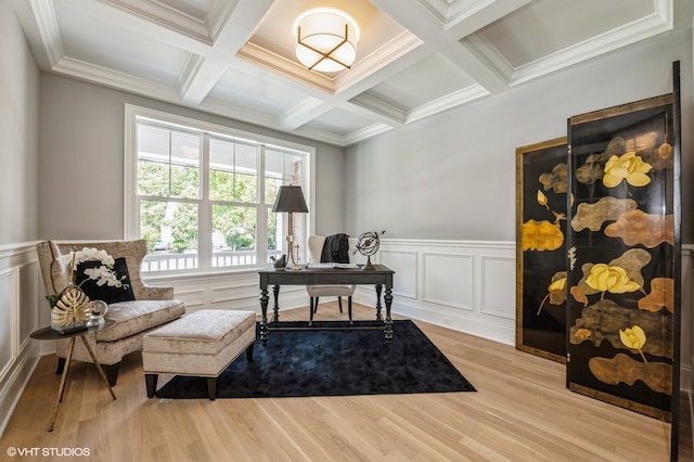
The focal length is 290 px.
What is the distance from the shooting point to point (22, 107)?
2221 mm

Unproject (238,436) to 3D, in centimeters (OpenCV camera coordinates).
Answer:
(-61, 115, 165)

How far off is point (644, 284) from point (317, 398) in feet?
7.53

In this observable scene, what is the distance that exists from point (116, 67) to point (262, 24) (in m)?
1.72

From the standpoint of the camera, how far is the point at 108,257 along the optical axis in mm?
2129

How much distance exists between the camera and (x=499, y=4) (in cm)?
190

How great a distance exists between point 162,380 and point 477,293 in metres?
3.08

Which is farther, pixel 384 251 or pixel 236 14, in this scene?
pixel 384 251

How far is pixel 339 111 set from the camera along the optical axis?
3.89 m

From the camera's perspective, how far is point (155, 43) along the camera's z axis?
2.54 meters

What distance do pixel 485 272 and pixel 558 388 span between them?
127 cm

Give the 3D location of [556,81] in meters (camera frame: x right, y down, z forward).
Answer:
(1.98, -1.41, 2.77)

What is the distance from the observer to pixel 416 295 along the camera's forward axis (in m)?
3.91

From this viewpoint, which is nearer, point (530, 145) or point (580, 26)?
point (580, 26)

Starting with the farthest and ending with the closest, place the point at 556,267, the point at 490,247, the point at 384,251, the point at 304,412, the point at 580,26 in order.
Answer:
the point at 384,251 > the point at 490,247 > the point at 556,267 > the point at 580,26 > the point at 304,412

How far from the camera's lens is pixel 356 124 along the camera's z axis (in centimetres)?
437

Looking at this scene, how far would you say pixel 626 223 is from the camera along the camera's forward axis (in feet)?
6.53

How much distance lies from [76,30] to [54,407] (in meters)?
2.75

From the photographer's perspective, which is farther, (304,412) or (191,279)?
(191,279)

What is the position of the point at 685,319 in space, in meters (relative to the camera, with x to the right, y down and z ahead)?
(2.45, 0.64, 2.12)

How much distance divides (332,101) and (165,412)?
3165 millimetres

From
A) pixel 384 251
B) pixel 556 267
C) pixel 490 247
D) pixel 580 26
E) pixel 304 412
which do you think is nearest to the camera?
pixel 304 412

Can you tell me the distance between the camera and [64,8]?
2.07 metres
